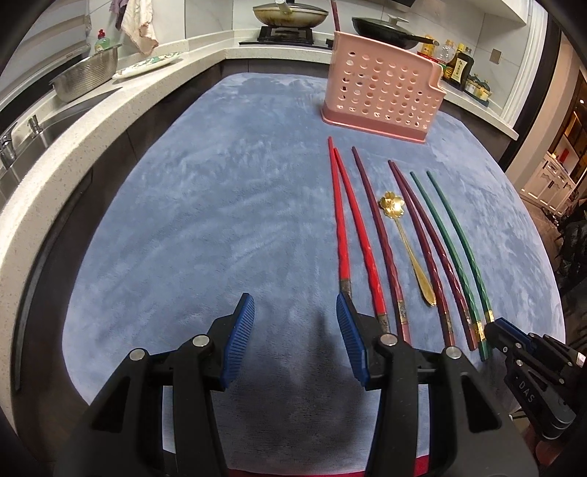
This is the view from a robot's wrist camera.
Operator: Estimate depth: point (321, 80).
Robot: 45.2 cm
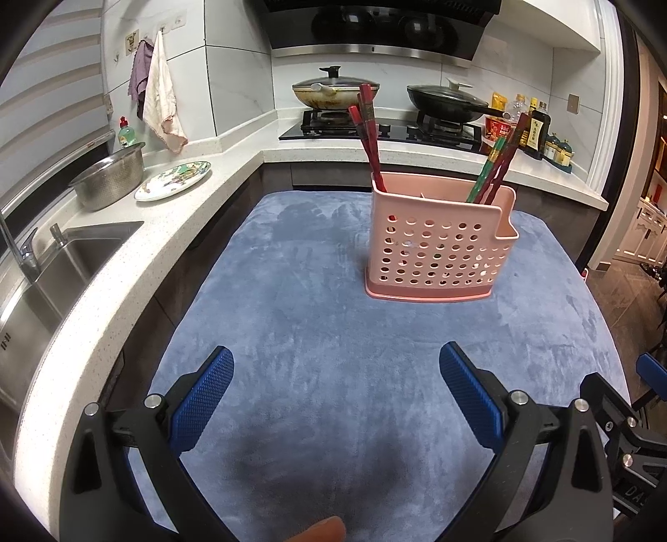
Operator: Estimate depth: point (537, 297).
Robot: 31.1 cm
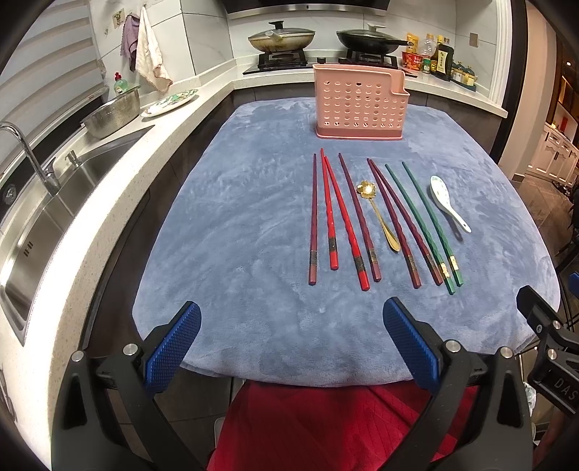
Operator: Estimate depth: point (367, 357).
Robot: 17.7 cm
